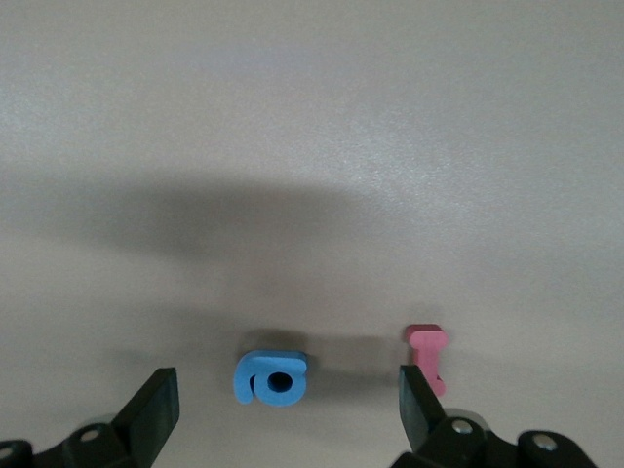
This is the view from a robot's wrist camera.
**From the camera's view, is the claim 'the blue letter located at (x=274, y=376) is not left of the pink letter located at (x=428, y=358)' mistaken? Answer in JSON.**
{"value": "yes"}

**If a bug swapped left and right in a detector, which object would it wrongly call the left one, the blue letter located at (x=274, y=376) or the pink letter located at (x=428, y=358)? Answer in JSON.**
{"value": "the pink letter"}

